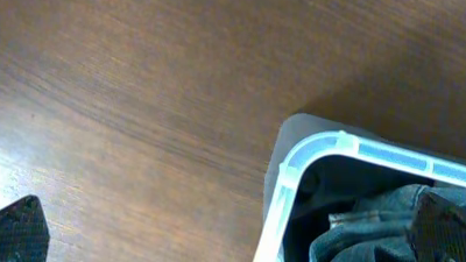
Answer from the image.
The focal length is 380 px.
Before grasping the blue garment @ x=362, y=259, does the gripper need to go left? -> No
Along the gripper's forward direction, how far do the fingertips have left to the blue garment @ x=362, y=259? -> It's 70 mm.
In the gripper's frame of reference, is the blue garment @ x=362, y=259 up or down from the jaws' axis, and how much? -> You'd move 104 mm down.
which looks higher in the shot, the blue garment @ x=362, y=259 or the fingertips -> In the shot, the fingertips appear higher than the blue garment @ x=362, y=259.
